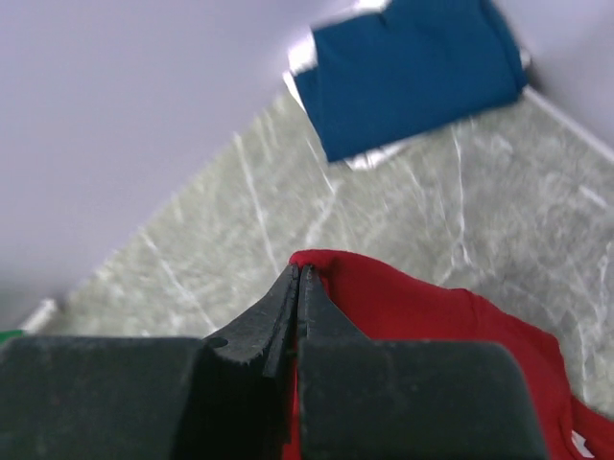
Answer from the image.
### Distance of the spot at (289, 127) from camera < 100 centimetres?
Yes

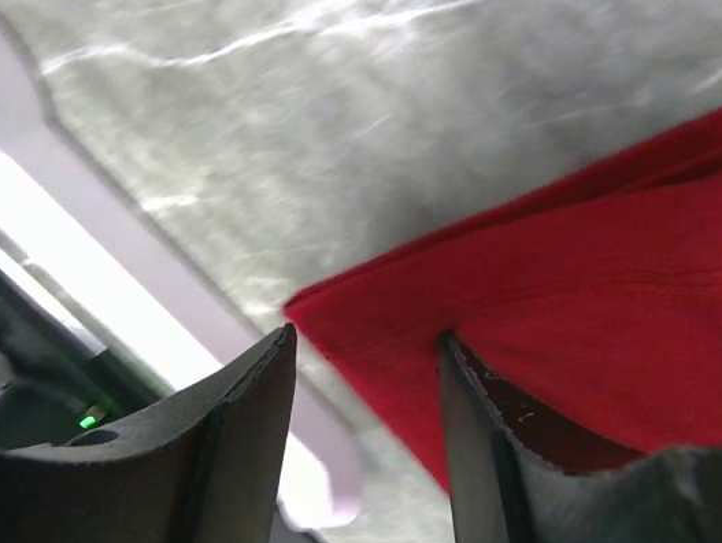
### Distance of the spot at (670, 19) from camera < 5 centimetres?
No

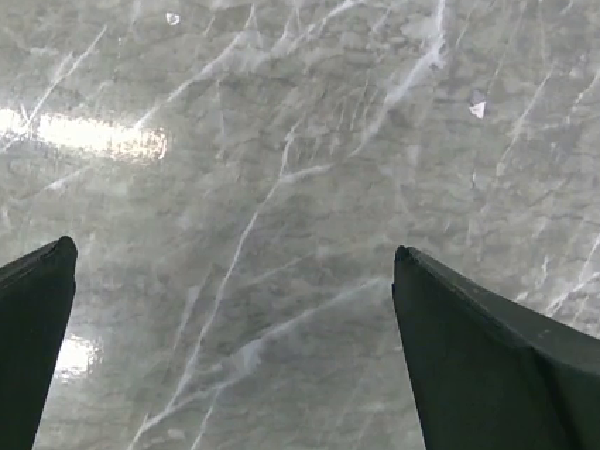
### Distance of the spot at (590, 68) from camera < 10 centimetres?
No

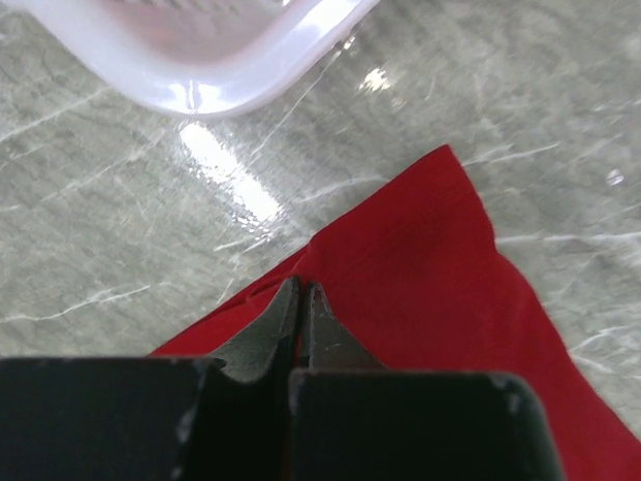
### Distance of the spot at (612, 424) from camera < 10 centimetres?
No

